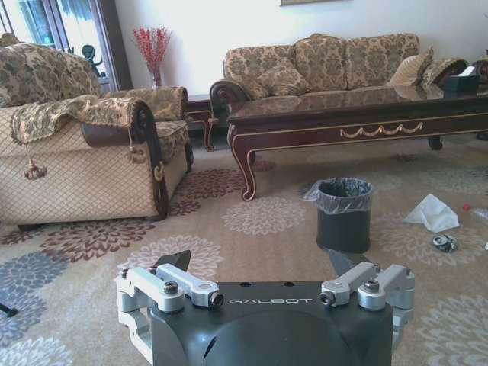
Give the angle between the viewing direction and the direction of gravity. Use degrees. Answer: 69 deg
